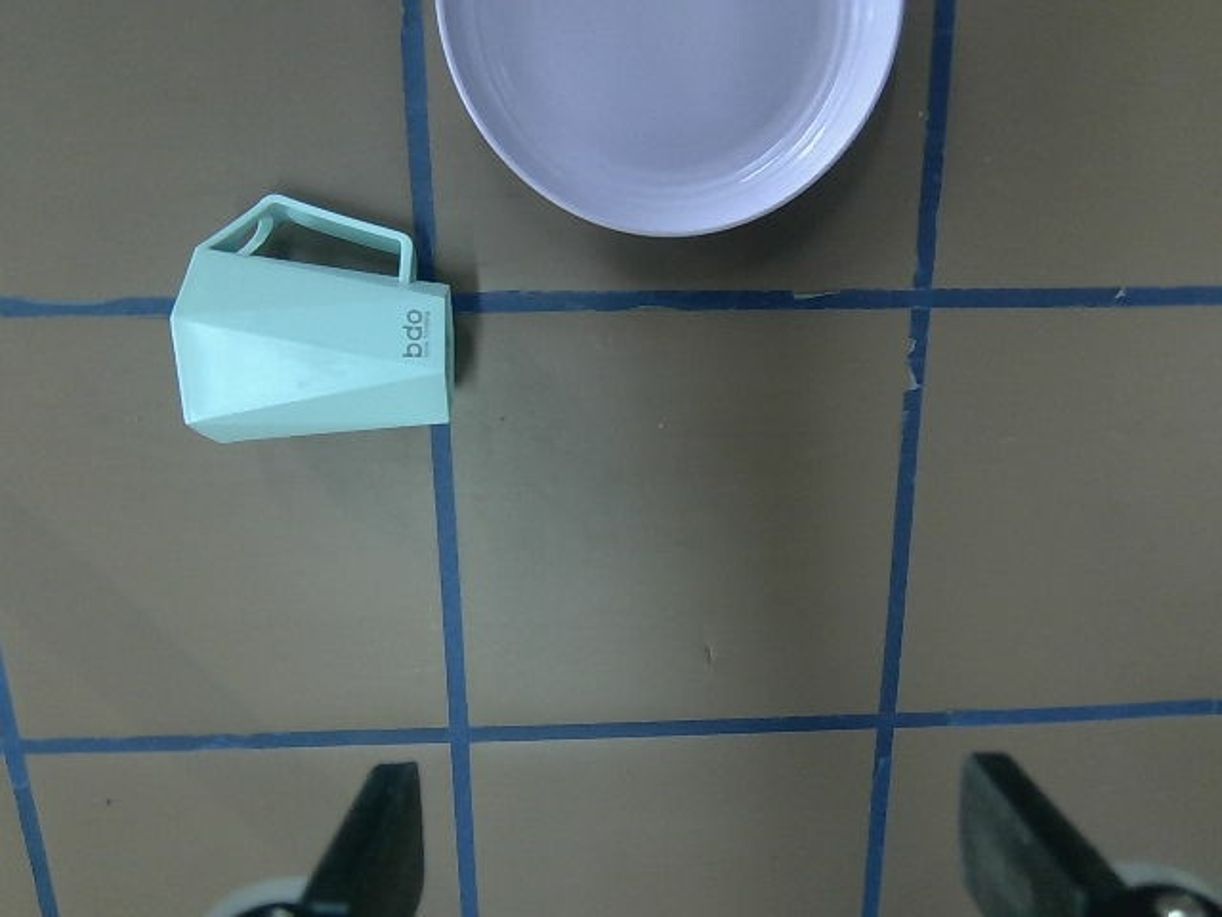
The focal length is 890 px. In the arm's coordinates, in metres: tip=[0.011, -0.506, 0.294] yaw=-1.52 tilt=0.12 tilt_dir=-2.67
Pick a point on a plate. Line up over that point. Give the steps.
Plate: at (655, 115)
Where the gripper would land: (613, 443)
Error right in the image ≈ 0.023 m
Error up in the image ≈ 0.156 m
Image right, in the arm's axes = (cos(yaw), sin(yaw)) = (cos(-1.52), sin(-1.52)) = (0.051, -0.999)
Image up, in the arm's axes = (-sin(yaw), cos(yaw)) = (0.999, 0.051)
Move = error right * image right + error up * image up = 0.023 * (0.051, -0.999) + 0.156 * (0.999, 0.051) = (0.157, -0.015) m
Target = tip + move = (0.011, -0.506) + (0.157, -0.015) = (0.168, -0.521) m
Length of the move = sqrt(0.157^2 + (-0.015)^2) = 0.158 m
Lined up before moving (within 0.02 m)? 0.158 >= 0.02, so no
